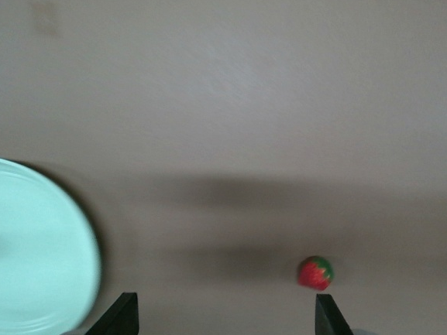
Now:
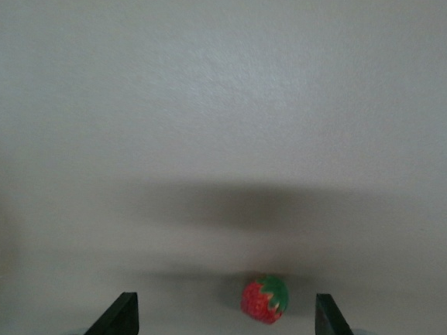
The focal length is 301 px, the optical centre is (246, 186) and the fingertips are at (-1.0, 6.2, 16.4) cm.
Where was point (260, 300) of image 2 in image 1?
[316, 274]
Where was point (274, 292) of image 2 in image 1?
[326, 267]
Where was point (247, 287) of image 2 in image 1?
[305, 265]
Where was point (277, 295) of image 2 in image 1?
[328, 269]
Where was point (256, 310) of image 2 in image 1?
[314, 281]
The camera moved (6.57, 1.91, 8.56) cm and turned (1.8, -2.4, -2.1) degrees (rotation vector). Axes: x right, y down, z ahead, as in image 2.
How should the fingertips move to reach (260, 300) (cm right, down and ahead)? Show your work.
Same point in image 1: (316, 274)
Lens distortion: small
With the camera's turn undone = (316, 274) rotated by (-1.8, 2.4, 2.1) degrees = (327, 288)
Disparity in x = 327 - 260 = 67 px
Pixels from centre = 327 - 246 = 81 px
Depth = (focal length × move right - pixels from centre × move ahead) / disparity = (301 × 6.57 - 81 × 8.56) / 67 = (1977.57 - 693.36) / 67 = 1284.21 / 67 = 19.2 cm
Right of the camera = (x - centre x) × depth / focal length = (260 - 246) × 19.2 / 301 = 0.9 cm
Down from the camera = (y - centre y) × depth / focal length = (300 - 186) × 19.2 / 301 = 7.3 cm
Offset = (right, down, depth) - fingertips = (0.9, 7.3, 19.2) - (-1.0, 6.2, 16.4) = (1.9, 1.1, 2.8) cm
If I closed now, would that point be between the fingertips? no
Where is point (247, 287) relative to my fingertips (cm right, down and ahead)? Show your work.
Same point in image 1: (305, 265)
Lens distortion: small
With the camera's turn undone = (305, 265) rotated by (-1.8, 2.4, 2.1) degrees = (316, 278)
Disparity in x = 316 - 247 = 69 px
Pixels from centre = 316 - 246 = 70 px
Depth = (focal length × move right - pixels from centre × move ahead) / disparity = (301 × 6.57 - 70 × 8.56) / 69 = (1977.57 - 599.2) / 69 = 1378.37 / 69 = 20.0 cm
Right of the camera = (x - centre x) × depth / focal length = (247 - 246) × 20.0 / 301 = 0.1 cm
Down from the camera = (y - centre y) × depth / focal length = (287 - 186) × 20.0 / 301 = 6.7 cm
Offset = (right, down, depth) - fingertips = (0.1, 6.7, 20.0) - (-1.0, 6.2, 16.4) = (1.1, 0.5, 3.6) cm
If I closed now, would that point be between the fingertips? no
